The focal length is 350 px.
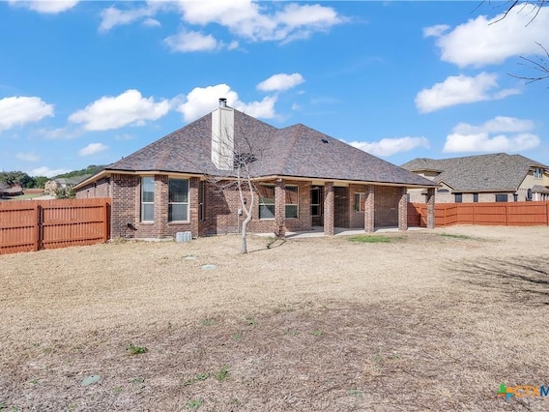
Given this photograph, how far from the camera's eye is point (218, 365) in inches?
160

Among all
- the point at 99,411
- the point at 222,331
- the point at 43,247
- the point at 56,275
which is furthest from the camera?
the point at 43,247

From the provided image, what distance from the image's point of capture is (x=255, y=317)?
577cm

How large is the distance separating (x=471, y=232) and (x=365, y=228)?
7.06 metres

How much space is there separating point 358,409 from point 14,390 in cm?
339

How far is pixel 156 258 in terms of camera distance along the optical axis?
37.8 feet

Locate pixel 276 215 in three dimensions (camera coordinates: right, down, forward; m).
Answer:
(0.11, 0.44, 16.94)

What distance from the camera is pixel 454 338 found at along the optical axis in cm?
487

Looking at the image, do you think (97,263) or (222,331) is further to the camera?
(97,263)

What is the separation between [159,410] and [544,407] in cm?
346

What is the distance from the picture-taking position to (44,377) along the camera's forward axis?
3.78 m

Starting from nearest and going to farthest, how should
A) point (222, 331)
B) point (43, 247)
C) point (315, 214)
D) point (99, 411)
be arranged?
point (99, 411), point (222, 331), point (43, 247), point (315, 214)

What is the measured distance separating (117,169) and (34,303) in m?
8.79

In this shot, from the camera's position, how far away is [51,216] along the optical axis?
13.1 meters

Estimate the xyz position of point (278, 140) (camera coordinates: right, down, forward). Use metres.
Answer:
(0.26, -3.97, 21.49)

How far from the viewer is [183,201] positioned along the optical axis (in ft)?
52.4

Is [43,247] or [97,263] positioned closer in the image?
[97,263]

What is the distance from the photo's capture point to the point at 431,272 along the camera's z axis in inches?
382

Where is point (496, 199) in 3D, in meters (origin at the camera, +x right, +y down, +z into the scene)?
(21.40, -0.60, 34.33)

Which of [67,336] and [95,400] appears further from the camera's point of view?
[67,336]

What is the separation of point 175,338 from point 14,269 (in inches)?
304

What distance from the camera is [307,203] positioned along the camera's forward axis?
19684 mm

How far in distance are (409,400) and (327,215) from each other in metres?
14.9
